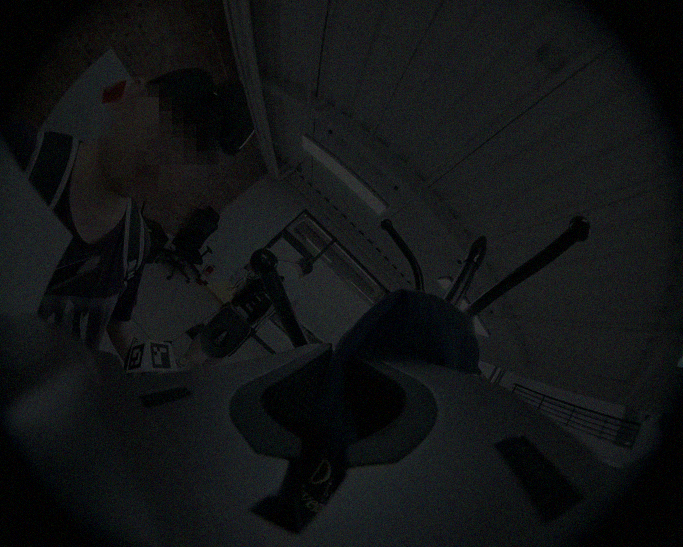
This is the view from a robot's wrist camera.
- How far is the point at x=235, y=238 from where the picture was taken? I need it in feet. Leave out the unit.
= 9.5
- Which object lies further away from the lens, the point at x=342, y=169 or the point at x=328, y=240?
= point at x=328, y=240
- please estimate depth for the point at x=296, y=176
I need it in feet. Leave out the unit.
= 9.9
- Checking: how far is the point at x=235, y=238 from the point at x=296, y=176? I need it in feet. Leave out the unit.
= 5.8
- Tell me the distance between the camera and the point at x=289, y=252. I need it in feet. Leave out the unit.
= 10.8
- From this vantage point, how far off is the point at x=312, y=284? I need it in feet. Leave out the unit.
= 10.9
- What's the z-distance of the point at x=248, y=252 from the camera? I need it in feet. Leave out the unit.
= 9.7
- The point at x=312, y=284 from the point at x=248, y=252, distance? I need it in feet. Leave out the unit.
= 4.8
